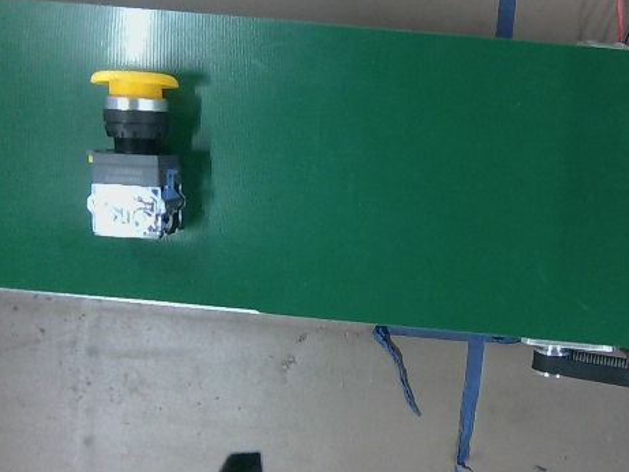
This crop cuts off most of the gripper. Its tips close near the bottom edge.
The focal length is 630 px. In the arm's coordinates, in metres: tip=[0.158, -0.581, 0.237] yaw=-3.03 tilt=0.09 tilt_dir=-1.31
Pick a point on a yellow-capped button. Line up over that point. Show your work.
Yellow-capped button: at (124, 82)
Where the gripper would land: (431, 319)
Error right in the image ≈ -0.148 m
Error up in the image ≈ 0.133 m
Image right, in the arm's axes = (cos(yaw), sin(yaw)) = (cos(-3.03), sin(-3.03)) = (-0.994, -0.111)
Image up, in the arm's axes = (-sin(yaw), cos(yaw)) = (0.111, -0.994)
Move = error right × image right + error up × image up = -0.148 × (-0.994, -0.111) + 0.133 × (0.111, -0.994) = (0.162, -0.116) m
New position = tip + move = (0.158, -0.581) + (0.162, -0.116) = (0.320, -0.697) m
Distance to move = √(0.162² + (-0.116)²) = 0.199 m
Lined up already (within 0.02 m)? 0.199 ≥ 0.02, so no
